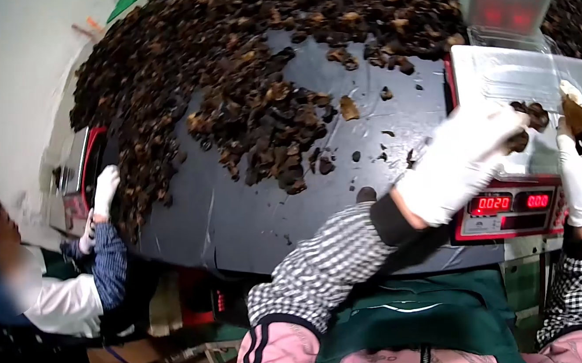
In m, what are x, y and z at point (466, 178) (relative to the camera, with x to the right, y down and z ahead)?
(0.157, -0.001, 0.206)

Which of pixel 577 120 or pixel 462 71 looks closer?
pixel 577 120

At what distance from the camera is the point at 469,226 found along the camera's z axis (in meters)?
0.330

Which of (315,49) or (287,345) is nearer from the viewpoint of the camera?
(287,345)

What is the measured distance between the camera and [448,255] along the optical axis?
375 mm

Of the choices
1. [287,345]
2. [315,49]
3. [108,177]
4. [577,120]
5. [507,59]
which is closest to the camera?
[577,120]

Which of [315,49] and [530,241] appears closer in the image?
[530,241]

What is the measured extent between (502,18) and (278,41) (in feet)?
1.725

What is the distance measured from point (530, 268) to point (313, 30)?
1.188m

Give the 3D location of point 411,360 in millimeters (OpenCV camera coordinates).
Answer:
(102, 174, 195)

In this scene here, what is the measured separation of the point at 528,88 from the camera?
26.9 centimetres

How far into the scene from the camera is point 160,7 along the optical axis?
0.764 m

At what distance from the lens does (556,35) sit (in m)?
0.366

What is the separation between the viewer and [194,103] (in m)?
0.640

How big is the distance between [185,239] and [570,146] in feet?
2.241

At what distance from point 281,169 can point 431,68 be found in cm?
34.9

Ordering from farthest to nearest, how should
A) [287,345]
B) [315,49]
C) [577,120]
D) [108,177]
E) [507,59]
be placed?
[108,177], [315,49], [507,59], [287,345], [577,120]

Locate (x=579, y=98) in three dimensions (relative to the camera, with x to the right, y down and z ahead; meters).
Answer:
(0.284, -0.080, 0.141)

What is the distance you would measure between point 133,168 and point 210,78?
30.8 cm

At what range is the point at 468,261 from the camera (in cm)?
36.3

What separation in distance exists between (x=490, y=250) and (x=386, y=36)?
1.488 ft

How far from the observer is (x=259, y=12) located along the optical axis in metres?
0.602

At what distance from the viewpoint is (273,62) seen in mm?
556
